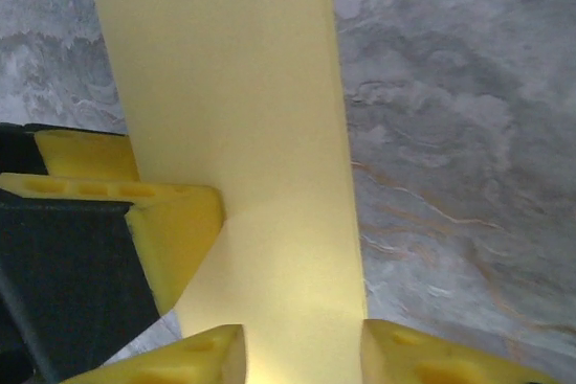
In the gripper frame, what is the left/right and up/down move toward the strip at (245,92)? Tell me briefly. 0.017 meters left and 0.045 meters up should do it.
